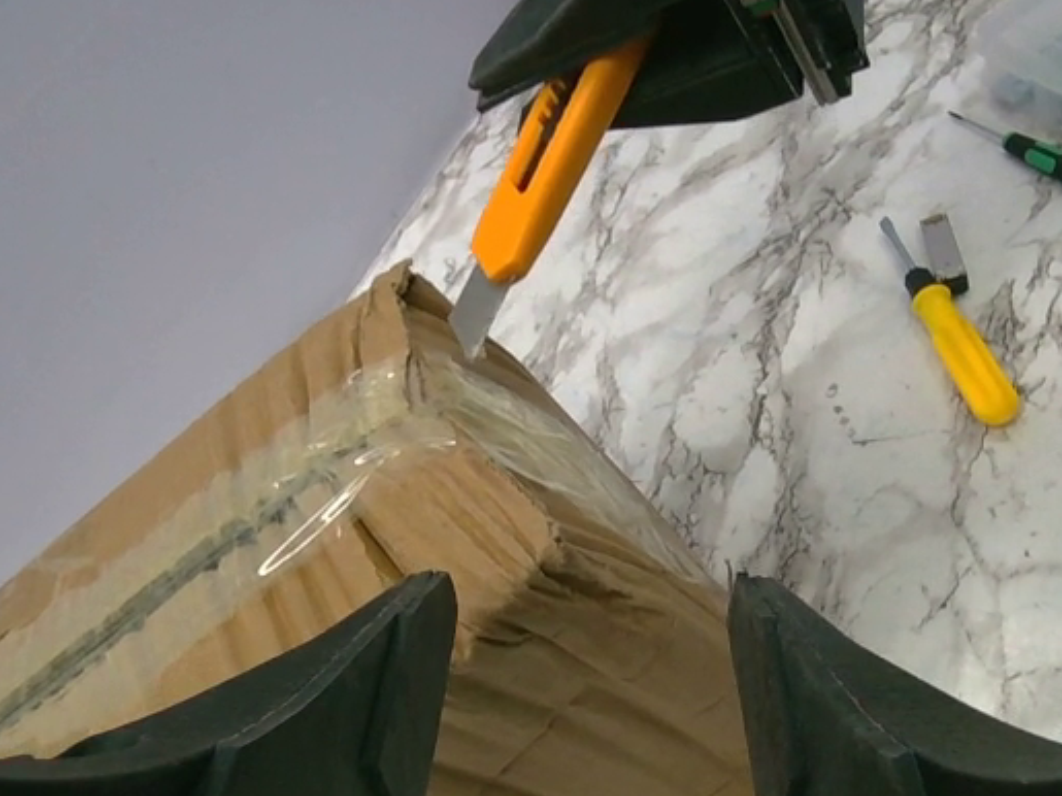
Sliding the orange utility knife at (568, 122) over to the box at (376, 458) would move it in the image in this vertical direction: down.
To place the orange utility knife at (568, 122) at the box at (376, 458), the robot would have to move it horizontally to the left in the image.
